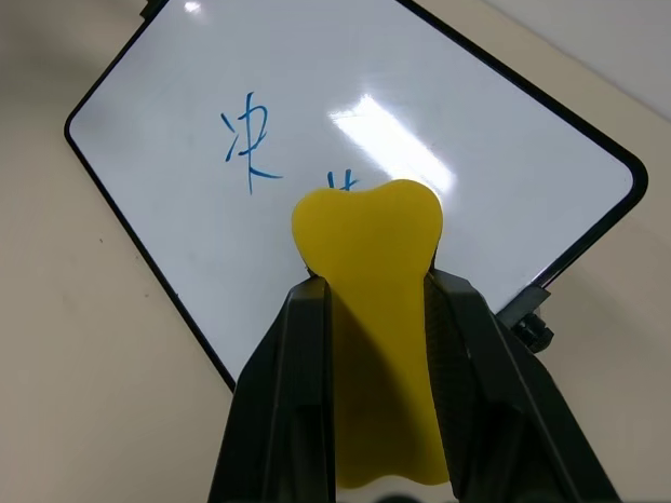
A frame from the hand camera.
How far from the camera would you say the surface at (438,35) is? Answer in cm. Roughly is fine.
17

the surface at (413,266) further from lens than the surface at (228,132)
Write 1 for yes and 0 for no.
0

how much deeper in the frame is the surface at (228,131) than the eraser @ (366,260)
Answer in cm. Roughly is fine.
11

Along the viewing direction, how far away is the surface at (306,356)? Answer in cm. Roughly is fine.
7

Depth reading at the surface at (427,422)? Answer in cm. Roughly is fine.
9

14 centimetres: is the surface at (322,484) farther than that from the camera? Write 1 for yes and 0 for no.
0

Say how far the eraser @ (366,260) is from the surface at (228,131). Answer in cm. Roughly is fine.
14

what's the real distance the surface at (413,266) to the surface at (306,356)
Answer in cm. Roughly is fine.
4

